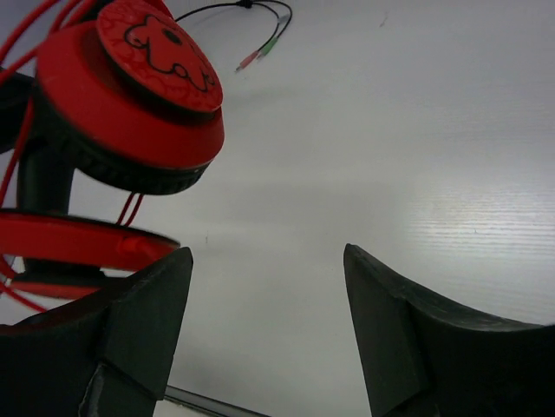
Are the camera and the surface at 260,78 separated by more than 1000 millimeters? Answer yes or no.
no

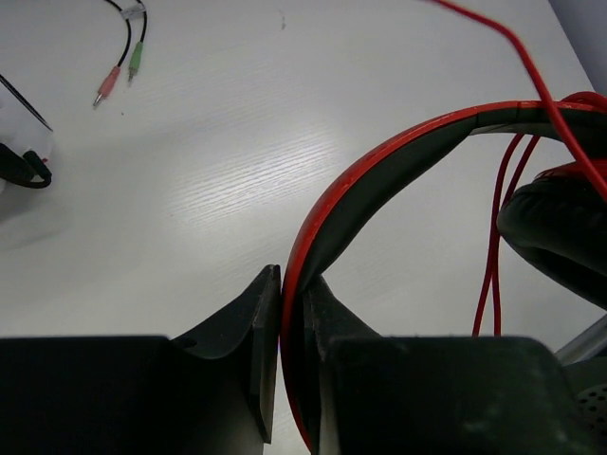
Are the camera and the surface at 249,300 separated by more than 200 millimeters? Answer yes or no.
no

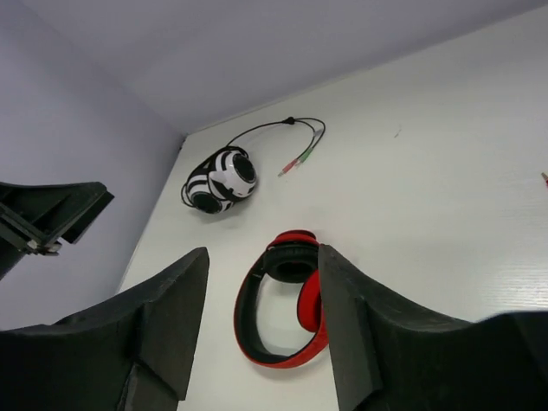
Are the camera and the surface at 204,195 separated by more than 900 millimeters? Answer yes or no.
no

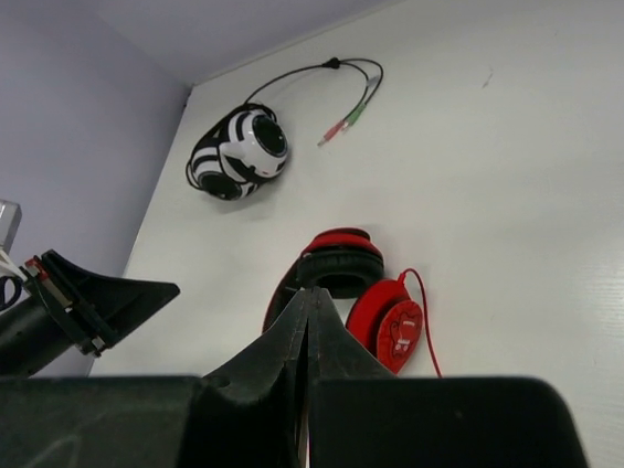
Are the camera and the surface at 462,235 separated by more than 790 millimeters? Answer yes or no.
no

